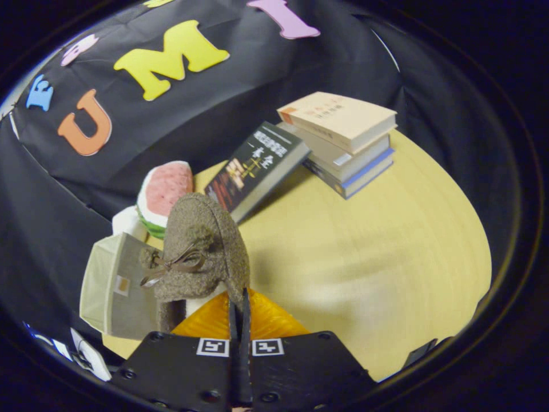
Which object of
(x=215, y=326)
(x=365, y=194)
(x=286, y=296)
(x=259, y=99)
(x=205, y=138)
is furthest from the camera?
(x=205, y=138)

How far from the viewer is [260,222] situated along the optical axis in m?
0.39

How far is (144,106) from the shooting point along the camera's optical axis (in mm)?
452

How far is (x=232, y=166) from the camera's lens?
0.44 meters

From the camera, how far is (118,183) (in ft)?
2.13

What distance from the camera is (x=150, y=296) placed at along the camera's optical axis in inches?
10.71

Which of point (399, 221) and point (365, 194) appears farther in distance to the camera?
point (365, 194)

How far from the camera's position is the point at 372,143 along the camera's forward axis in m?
0.29

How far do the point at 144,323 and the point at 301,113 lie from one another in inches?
25.45

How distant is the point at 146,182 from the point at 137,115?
35.1 centimetres

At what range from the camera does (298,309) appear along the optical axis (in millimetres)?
252

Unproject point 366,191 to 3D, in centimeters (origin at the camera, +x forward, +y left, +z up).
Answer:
(34.8, -19.4, 3.3)

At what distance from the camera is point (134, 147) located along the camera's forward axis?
558 millimetres

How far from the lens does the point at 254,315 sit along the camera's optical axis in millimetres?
98

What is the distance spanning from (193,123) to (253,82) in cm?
28.4

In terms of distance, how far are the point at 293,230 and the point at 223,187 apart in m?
0.20

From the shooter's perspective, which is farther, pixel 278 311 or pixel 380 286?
pixel 380 286

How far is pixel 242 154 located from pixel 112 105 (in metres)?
0.62

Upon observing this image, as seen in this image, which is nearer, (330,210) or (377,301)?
(377,301)

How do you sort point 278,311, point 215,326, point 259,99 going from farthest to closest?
point 259,99
point 278,311
point 215,326

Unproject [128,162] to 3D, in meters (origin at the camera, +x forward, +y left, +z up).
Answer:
(0.597, 0.624, 0.225)

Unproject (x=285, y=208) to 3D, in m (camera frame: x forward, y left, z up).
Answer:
(0.393, -0.024, -0.006)

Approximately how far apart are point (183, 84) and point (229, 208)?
53.9 cm
